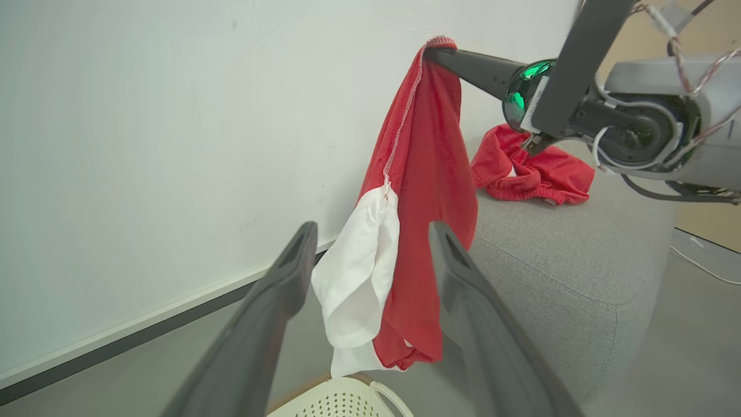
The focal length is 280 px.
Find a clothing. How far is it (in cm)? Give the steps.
Pixel: (554, 177)
Endpoints: (478, 149), (584, 200)
Apparent size = sqrt((584 - 478)^2 + (200 - 149)^2) = 118 px
Physical size: about 20.8 cm
Distance from the camera = focal length * physical size / apparent size = 280 * 20.8 / 118 = 49.4 cm
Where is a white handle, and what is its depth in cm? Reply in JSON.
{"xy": [377, 386], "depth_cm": 43.8}
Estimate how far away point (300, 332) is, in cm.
66.1
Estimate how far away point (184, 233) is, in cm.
57.0
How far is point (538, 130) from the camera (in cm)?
19.5
